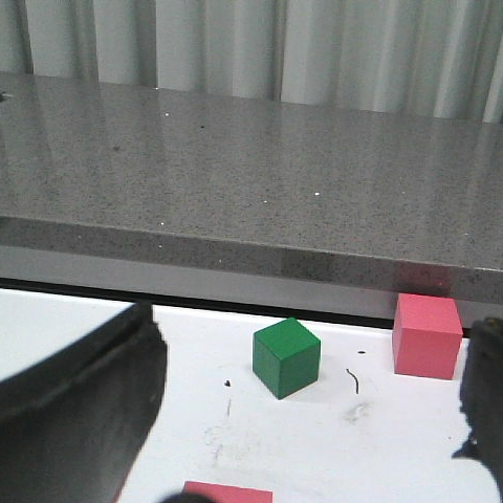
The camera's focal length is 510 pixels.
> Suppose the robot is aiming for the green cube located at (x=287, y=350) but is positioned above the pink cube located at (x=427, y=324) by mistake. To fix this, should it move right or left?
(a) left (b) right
(a)
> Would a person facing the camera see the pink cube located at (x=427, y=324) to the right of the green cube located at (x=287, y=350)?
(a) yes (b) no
(b)
